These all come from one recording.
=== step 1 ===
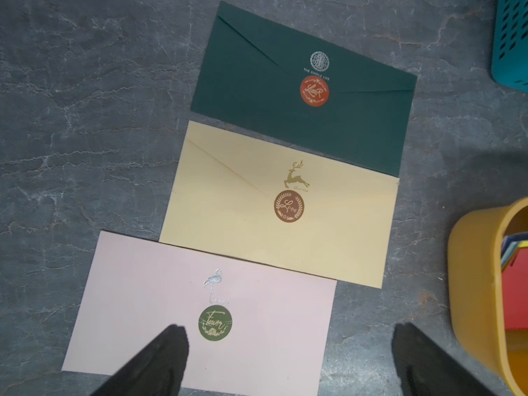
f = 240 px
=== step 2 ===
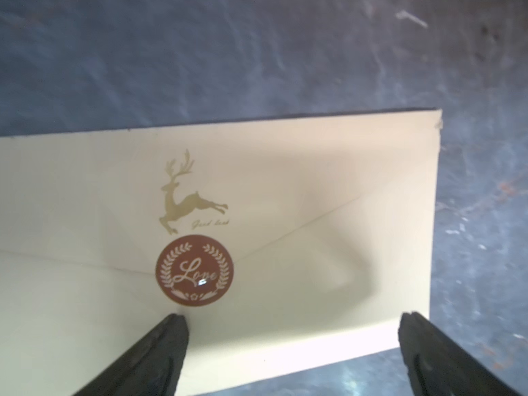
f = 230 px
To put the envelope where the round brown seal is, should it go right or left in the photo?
Left.

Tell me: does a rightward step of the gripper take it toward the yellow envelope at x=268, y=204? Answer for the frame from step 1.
Nope.

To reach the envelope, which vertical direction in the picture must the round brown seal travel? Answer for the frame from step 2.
Up.

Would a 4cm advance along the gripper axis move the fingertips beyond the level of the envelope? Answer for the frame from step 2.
Yep.

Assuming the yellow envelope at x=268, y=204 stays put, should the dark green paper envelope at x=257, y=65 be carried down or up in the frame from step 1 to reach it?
Down.

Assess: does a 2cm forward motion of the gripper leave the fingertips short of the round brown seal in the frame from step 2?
Nope.

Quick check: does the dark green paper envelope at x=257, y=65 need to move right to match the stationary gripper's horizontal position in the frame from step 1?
Yep.

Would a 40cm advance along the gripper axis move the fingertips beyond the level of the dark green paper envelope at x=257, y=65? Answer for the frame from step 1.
Yep.

